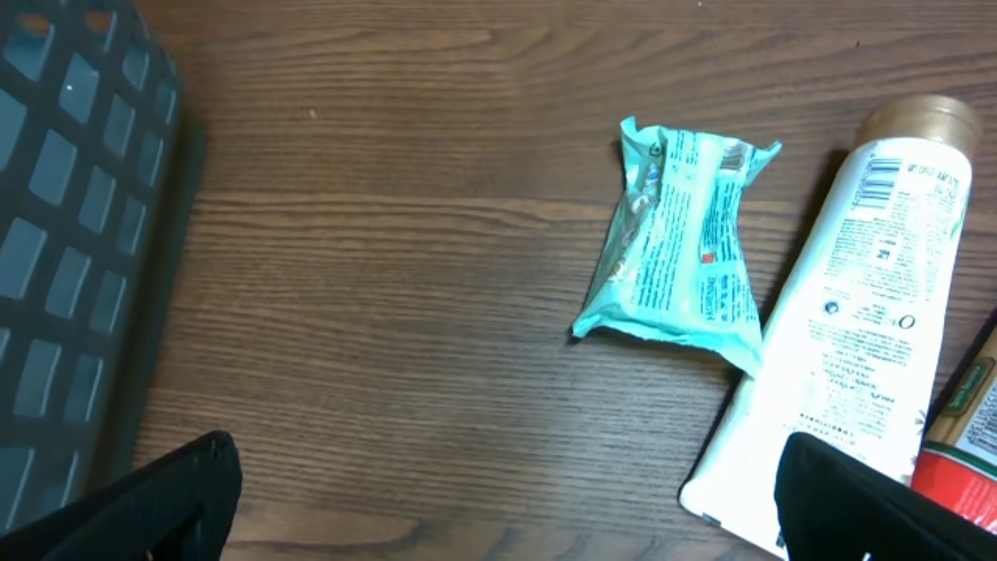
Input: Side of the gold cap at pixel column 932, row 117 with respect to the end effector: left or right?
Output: right
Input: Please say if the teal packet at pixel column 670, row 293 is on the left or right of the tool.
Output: right
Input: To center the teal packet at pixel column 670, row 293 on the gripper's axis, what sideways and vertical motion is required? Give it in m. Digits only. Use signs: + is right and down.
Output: [0.074, 0.029]
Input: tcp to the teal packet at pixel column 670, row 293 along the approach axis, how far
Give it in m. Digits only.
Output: 0.125
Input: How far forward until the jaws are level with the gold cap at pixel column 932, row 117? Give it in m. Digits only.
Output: 0.161
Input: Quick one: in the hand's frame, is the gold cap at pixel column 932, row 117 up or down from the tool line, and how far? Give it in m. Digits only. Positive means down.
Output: -0.040
